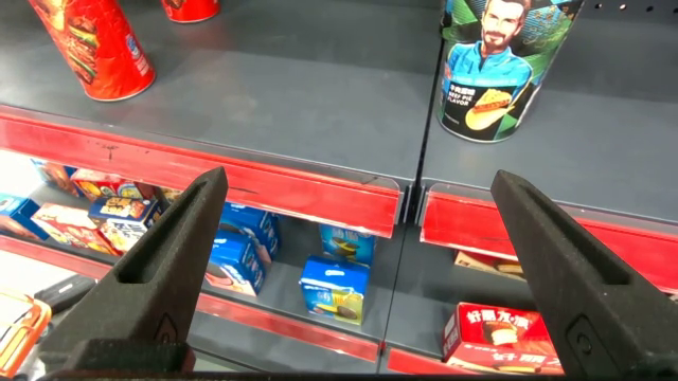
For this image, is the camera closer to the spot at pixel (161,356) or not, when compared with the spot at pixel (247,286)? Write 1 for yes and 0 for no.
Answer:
1
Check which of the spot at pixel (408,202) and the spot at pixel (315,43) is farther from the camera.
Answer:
the spot at pixel (315,43)
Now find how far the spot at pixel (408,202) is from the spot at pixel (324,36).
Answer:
about 23.6 cm
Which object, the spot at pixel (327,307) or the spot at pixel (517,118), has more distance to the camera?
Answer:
the spot at pixel (327,307)
